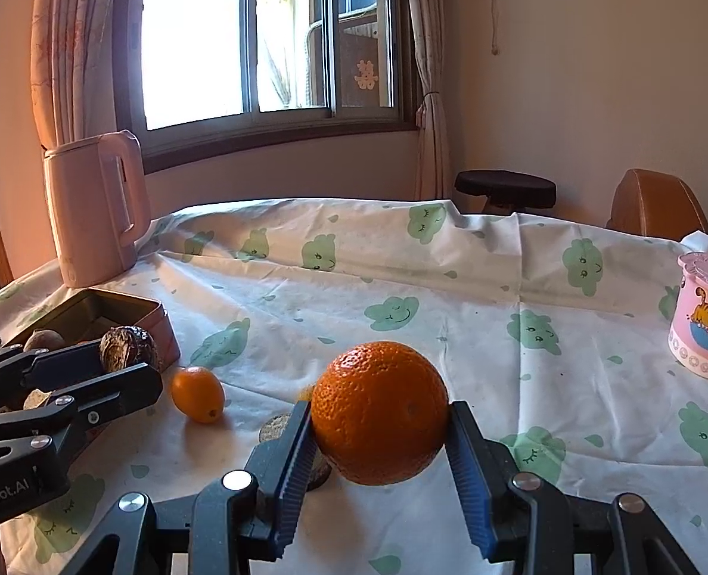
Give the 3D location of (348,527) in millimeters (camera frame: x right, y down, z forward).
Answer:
(-4, 112, 145)

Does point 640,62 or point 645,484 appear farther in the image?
point 640,62

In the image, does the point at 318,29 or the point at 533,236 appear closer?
the point at 533,236

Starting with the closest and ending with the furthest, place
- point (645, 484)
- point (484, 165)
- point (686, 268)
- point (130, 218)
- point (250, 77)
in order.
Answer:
point (645, 484) → point (686, 268) → point (130, 218) → point (250, 77) → point (484, 165)

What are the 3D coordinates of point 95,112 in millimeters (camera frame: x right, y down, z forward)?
(-816, -563, 837)

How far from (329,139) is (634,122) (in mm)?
1810

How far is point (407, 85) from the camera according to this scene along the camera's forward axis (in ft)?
6.853

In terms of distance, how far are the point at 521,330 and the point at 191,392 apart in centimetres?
25.1

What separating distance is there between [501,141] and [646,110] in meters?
1.029

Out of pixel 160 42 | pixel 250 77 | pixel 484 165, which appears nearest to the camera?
pixel 160 42

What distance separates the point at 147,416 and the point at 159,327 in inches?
2.88

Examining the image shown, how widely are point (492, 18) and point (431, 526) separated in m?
2.724

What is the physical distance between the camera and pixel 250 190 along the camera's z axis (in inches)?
57.80

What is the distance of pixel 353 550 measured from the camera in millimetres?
134

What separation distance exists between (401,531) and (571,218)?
243.6 cm

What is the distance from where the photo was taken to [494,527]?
0.060m

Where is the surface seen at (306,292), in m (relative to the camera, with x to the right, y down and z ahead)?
(-0.048, 0.005, 0.365)

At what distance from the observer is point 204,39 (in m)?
1.166

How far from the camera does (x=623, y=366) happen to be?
22.4 cm

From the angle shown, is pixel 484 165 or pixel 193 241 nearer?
pixel 193 241

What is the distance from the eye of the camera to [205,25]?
1.142 meters

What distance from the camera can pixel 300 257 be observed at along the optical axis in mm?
422

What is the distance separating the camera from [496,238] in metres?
0.357
